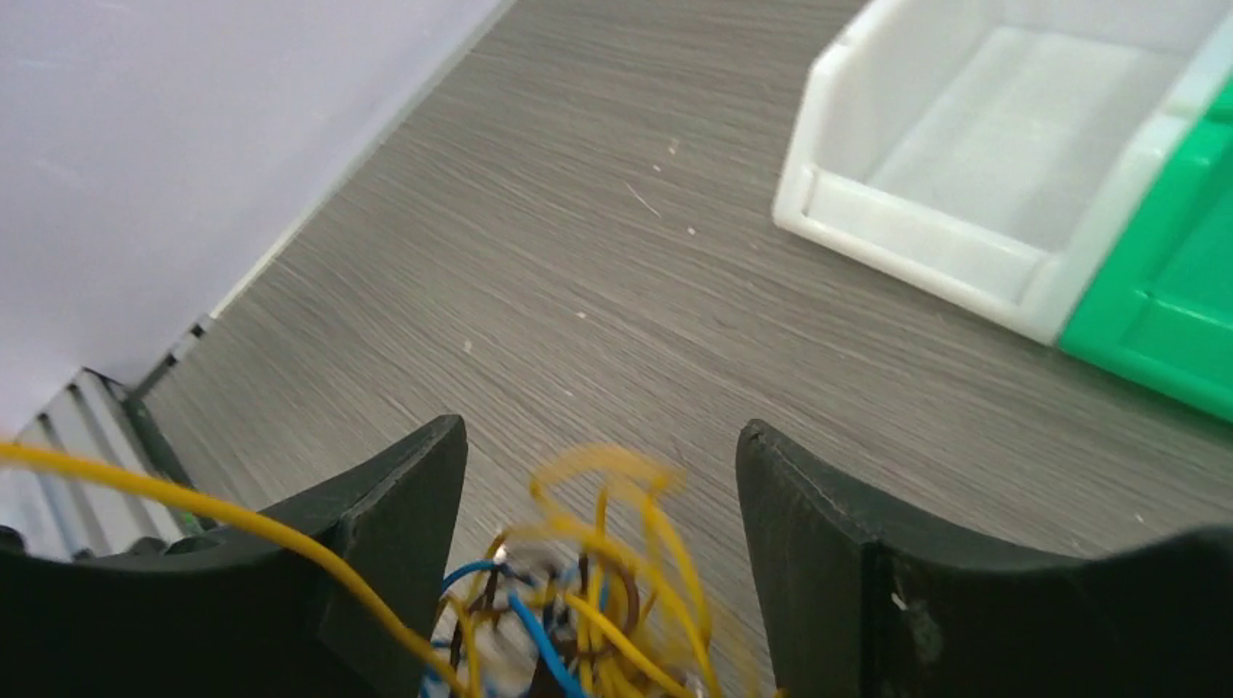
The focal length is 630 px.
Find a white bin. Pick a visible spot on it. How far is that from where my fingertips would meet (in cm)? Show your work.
Where the fingertips would meet: at (596, 433), depth: about 14.9 cm
White bin: at (999, 112), depth: about 29.6 cm
Forward = object depth - fingertip depth = 29.6 - 14.9 = 14.7 cm
Right of the fingertips: about 18.9 cm
Down from the fingertips: about -13.4 cm
Straight-line distance = sqrt(forward^2 + right^2 + down^2) = sqrt(14.7^2 + 18.9^2 + (-13.4)^2) = 27.4 cm
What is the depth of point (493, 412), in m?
0.326
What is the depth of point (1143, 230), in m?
0.188
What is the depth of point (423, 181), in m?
0.448
